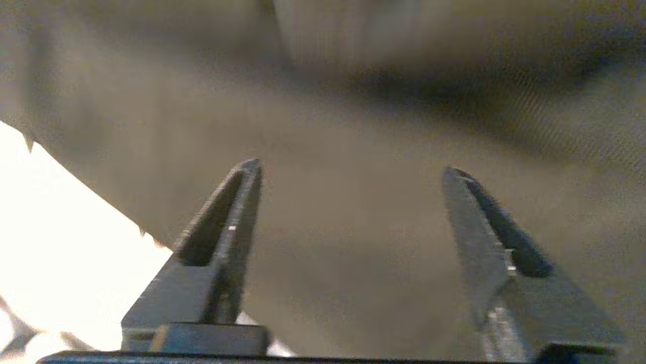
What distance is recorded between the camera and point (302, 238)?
26.3 cm

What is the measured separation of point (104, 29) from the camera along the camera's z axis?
24.7 cm

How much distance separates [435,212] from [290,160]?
0.357ft

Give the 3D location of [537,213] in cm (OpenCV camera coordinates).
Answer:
(13.1, 1.8, 19.9)

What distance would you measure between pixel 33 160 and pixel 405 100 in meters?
0.355

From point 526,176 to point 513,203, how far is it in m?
0.018

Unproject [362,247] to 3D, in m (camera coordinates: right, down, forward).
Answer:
(0.029, 0.048, 0.248)

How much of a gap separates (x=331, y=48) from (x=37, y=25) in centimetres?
26.2

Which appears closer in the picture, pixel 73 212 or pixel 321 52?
pixel 321 52

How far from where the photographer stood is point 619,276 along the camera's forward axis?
0.628 feet

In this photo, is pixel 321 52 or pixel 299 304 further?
pixel 299 304

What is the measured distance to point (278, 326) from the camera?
289 millimetres

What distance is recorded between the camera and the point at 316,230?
258mm

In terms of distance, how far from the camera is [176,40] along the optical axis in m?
0.227

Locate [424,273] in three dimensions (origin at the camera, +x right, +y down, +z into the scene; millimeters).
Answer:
(72, 63, 233)

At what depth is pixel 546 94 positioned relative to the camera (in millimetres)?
175

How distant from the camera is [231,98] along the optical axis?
0.757 feet

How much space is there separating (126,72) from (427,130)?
0.747 feet

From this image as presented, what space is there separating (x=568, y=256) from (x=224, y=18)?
26.2 centimetres

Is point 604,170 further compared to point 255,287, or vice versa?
point 255,287

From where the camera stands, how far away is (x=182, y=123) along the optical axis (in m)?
0.250
